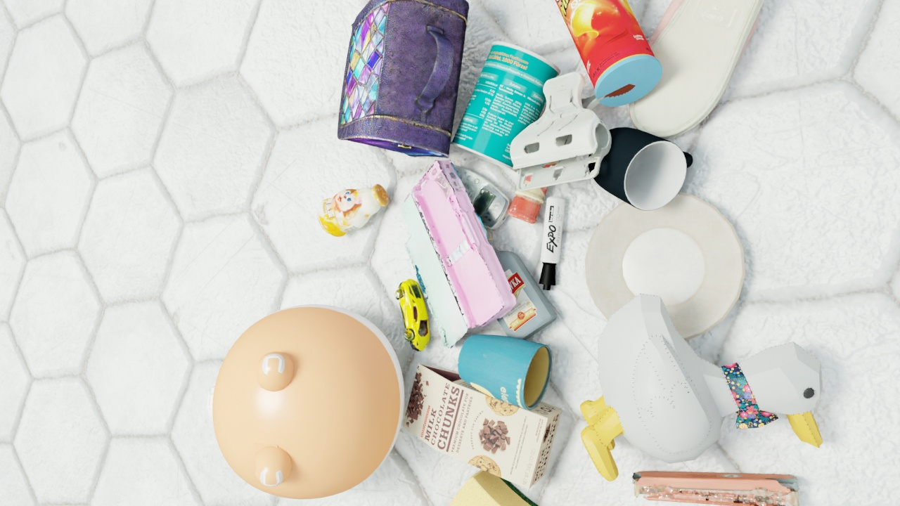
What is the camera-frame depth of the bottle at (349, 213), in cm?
98.3
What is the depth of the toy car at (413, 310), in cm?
93.9
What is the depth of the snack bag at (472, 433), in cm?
88.1
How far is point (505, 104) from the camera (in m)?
0.821
